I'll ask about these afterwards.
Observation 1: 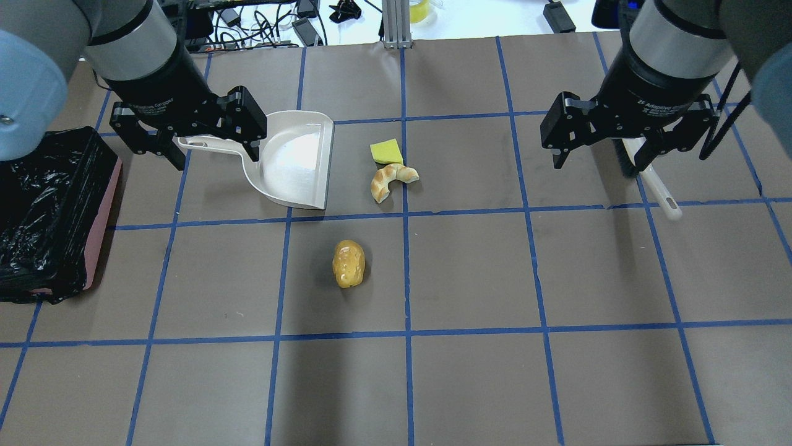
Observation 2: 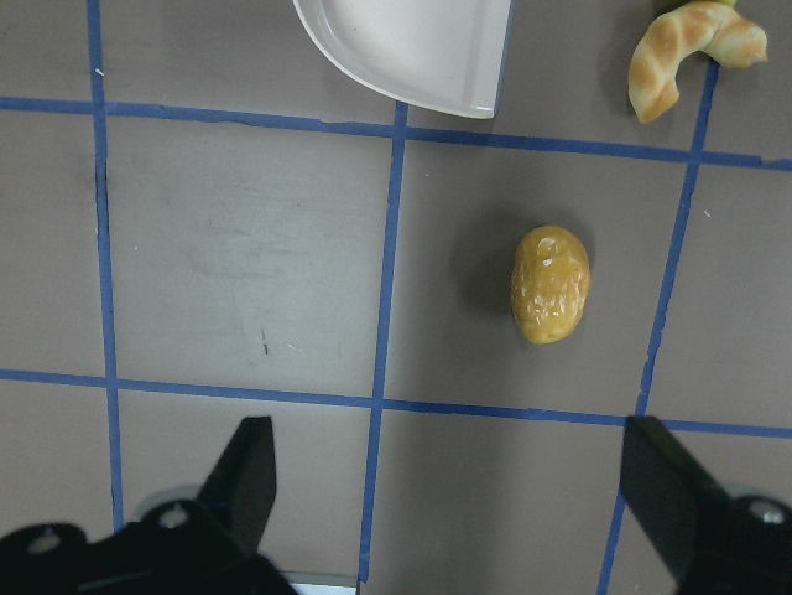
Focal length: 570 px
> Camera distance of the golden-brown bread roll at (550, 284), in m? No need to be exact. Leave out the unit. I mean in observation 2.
0.43
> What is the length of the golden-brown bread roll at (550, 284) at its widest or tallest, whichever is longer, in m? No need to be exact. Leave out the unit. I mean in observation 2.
0.09
